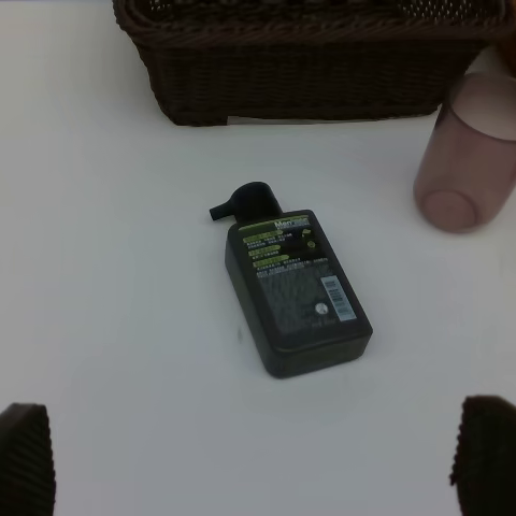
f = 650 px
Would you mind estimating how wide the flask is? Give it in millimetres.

It measures about 68mm.

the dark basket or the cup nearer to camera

It looks like the cup is nearer.

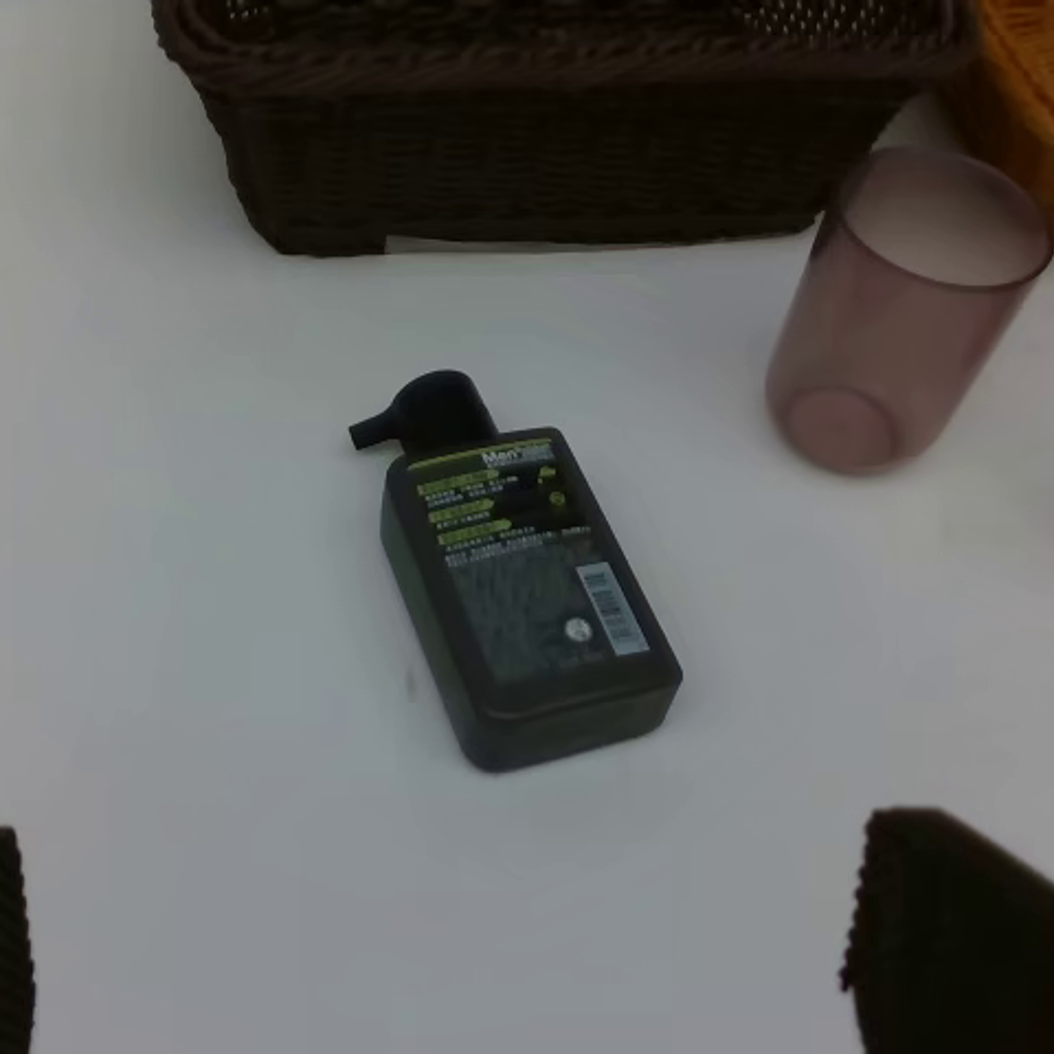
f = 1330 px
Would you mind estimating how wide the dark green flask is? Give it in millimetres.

It measures about 67mm.

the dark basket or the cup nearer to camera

It looks like the cup is nearer.

